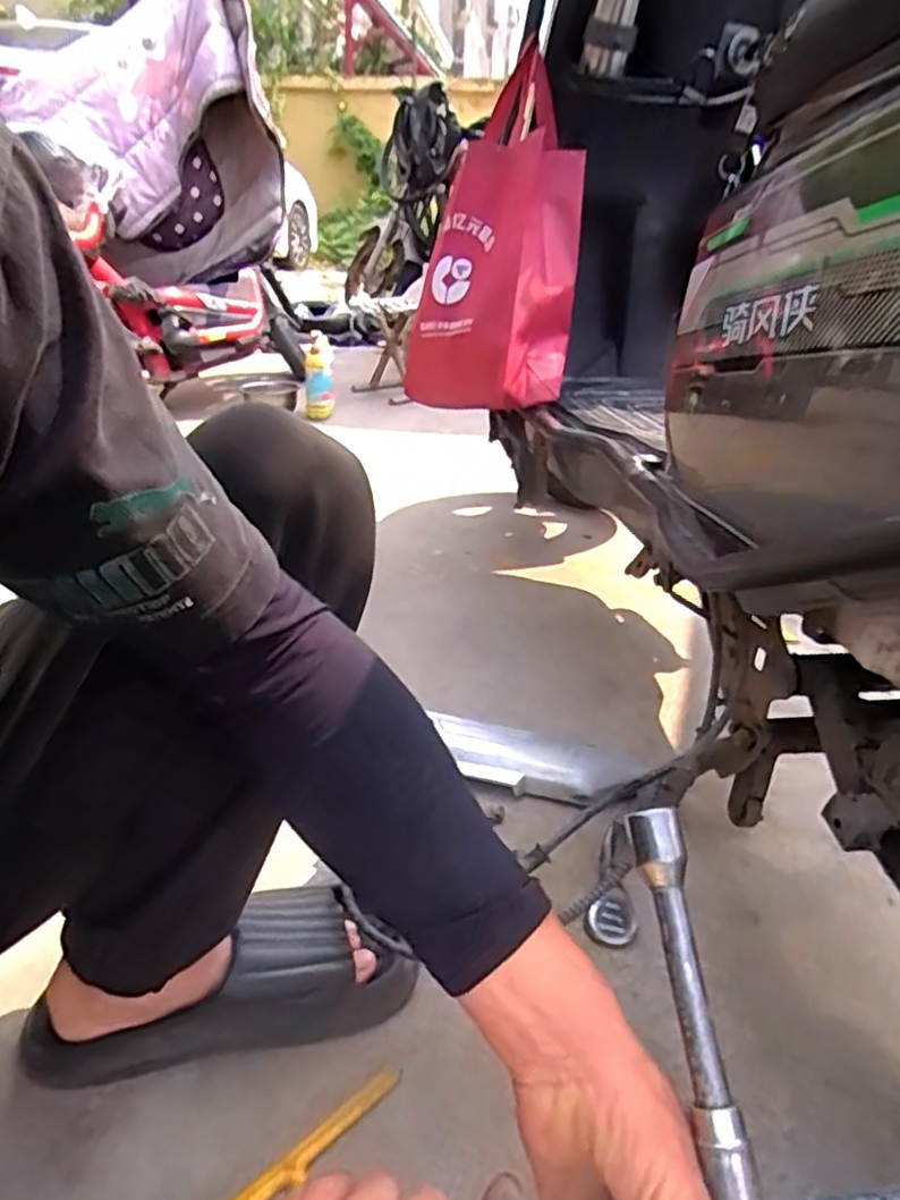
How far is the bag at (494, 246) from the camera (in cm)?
100.2
